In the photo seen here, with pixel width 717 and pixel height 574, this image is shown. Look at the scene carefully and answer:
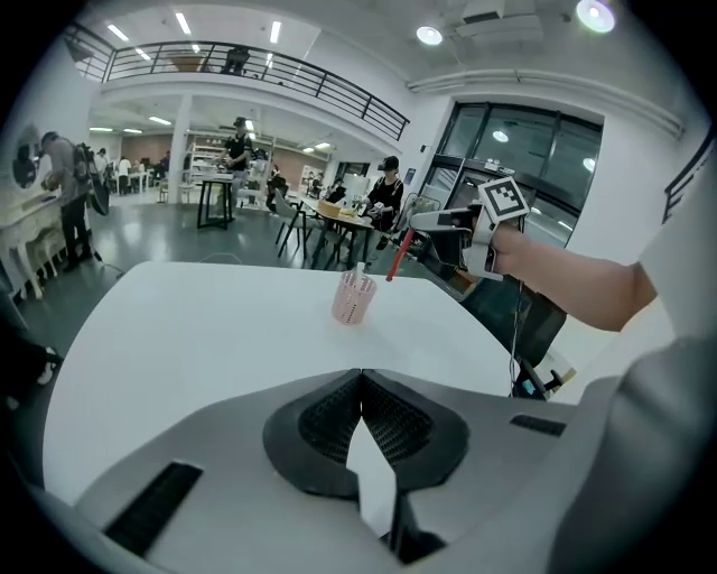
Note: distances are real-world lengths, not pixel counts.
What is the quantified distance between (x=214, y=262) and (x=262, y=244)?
2.652 feet

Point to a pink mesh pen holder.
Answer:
(353,296)

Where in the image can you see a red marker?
(394, 268)

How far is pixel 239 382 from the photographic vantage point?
20.3cm

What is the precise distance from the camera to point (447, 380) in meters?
0.347

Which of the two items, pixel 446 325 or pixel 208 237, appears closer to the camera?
pixel 446 325

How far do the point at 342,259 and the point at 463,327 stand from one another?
2177 mm

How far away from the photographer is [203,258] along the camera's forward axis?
4.805 feet

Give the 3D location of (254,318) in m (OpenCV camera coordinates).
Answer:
(-0.218, 0.068, 0.314)

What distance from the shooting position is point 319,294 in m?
0.465

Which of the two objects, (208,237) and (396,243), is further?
(396,243)

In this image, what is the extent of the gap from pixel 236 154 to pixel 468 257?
3.549 m

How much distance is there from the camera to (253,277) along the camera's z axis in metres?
0.418

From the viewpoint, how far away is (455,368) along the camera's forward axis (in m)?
0.391

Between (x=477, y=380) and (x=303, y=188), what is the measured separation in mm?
6770

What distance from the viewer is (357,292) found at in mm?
372

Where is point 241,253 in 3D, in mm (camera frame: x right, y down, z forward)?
(-1455, -393, 1810)

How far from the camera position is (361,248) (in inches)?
83.46
